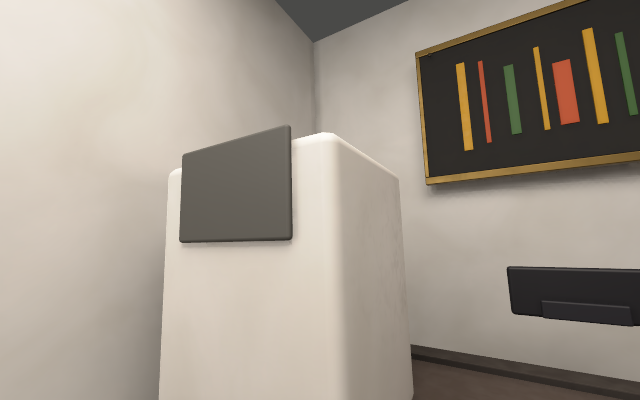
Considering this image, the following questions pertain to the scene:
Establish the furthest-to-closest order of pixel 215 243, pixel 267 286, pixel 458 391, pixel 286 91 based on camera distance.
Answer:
pixel 286 91, pixel 458 391, pixel 215 243, pixel 267 286

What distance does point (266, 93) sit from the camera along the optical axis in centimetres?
137.4

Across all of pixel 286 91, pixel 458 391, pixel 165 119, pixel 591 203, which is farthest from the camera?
pixel 286 91

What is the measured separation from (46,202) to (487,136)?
150.5 centimetres

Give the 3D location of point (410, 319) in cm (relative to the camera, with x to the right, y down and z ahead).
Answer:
(45.2, 59.6, 136.8)

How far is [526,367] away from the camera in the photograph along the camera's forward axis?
32.19 inches

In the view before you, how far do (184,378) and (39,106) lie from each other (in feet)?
2.303

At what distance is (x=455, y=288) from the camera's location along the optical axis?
128.1 cm

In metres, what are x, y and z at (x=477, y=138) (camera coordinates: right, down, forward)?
(0.702, -0.274, 1.221)

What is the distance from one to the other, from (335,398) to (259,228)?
0.914 feet

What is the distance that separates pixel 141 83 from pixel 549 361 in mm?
1792

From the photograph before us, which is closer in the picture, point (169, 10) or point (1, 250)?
point (1, 250)

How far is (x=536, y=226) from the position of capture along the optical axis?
1.152 metres

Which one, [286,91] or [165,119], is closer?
[165,119]

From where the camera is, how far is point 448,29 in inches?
55.68

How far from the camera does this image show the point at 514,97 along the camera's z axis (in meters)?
1.160

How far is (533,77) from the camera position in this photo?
1.138 m

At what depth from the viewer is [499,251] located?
3.965 feet

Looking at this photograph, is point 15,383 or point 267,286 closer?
point 267,286

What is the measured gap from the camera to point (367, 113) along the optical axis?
1.600m

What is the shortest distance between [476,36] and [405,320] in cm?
130.1

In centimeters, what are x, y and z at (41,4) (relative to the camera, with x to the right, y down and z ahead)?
(-67.5, -47.4, 66.4)

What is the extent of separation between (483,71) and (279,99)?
38.57 inches
